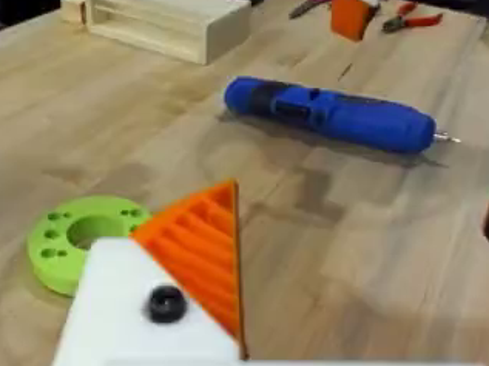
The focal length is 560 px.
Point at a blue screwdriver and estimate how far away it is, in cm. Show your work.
Pixel: (378, 124)
Edge pixels: (225, 93), (456, 139)
Size in pixels = √((456 − 225)² + (139 − 93)²) = 236 px
Real size ≈ 23.8 cm
Distance from the camera = focal length × real size ÷ size in pixels = 560 × 23.8 ÷ 236 = 56.5 cm
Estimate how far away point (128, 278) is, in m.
0.15
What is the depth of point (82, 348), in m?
0.12
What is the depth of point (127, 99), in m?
0.59
